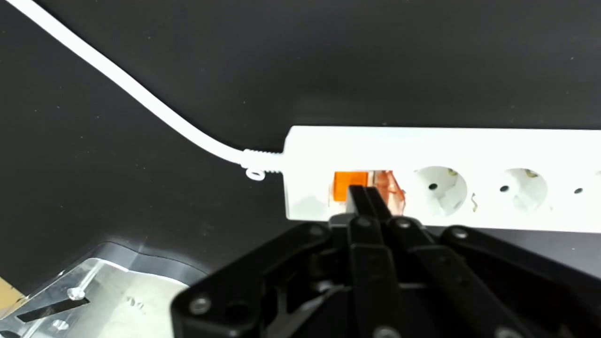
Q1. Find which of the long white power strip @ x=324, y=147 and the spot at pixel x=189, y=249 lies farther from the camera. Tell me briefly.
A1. The spot at pixel x=189, y=249.

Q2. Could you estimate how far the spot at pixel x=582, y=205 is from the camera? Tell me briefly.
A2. Depth: 20.3 centimeters.

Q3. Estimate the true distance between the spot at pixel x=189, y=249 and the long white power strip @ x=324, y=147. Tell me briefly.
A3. Straight line: 16.7 centimeters.

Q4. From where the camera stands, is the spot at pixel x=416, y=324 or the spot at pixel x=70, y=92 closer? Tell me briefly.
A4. Should be the spot at pixel x=416, y=324.

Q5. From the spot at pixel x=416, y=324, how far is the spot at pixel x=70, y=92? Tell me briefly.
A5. Straight line: 24.6 centimeters.

